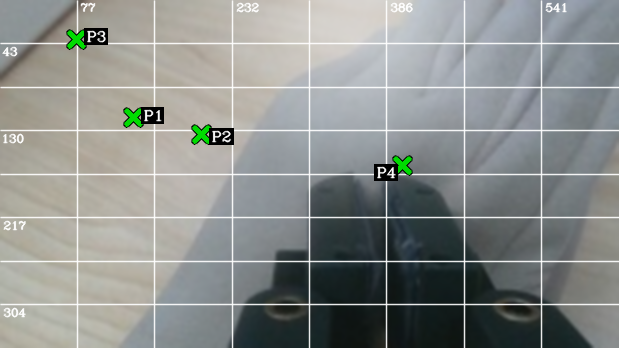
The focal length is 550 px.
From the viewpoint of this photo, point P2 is 22.5 cm away.
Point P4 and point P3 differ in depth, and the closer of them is point P4.
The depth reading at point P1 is 23.6 cm.
